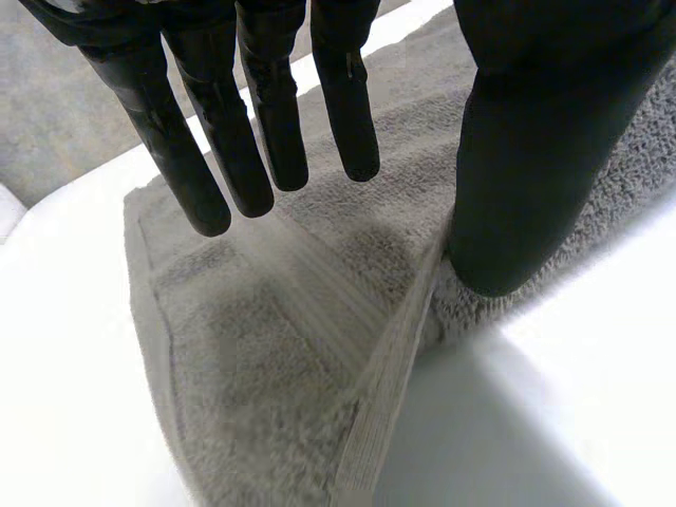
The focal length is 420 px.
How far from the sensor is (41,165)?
59.9 centimetres

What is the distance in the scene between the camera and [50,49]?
0.554 metres

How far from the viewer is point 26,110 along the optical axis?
57.0 centimetres

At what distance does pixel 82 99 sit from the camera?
0.586 metres

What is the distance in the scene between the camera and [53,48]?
0.554 meters

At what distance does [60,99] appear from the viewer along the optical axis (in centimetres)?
57.8

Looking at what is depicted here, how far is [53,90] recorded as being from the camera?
1.874 ft

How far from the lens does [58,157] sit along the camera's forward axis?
60.3 cm

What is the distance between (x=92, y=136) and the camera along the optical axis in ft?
1.990
